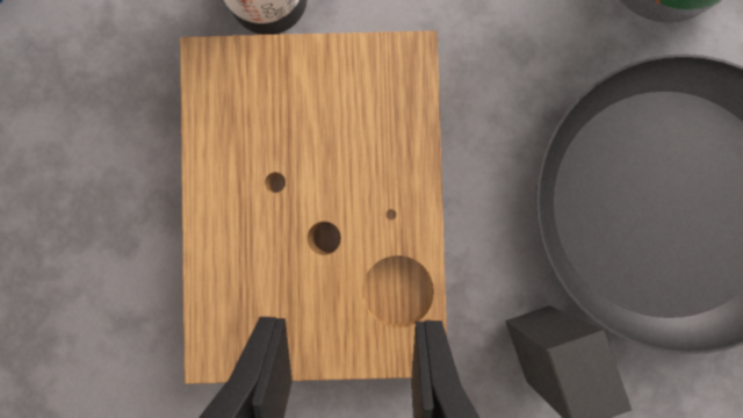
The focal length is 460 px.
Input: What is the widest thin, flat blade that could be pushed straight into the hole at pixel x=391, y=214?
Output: 5mm
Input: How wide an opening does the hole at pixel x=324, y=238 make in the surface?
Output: 16mm
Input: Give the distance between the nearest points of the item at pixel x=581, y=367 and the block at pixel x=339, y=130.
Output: 35mm
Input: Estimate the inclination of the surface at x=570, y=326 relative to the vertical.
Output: 0 degrees
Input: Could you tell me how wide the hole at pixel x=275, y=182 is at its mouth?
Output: 10mm
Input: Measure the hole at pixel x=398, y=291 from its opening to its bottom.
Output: 9mm
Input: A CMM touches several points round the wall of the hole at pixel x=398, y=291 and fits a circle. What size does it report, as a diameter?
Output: 34mm
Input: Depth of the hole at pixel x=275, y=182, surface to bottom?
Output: 11mm
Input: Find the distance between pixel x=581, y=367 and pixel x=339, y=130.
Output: 144mm
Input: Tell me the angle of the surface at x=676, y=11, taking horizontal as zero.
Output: 89 degrees
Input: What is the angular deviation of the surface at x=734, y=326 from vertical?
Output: 42 degrees
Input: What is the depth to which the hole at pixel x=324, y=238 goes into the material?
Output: 23mm
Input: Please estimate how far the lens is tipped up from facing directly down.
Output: 2 degrees
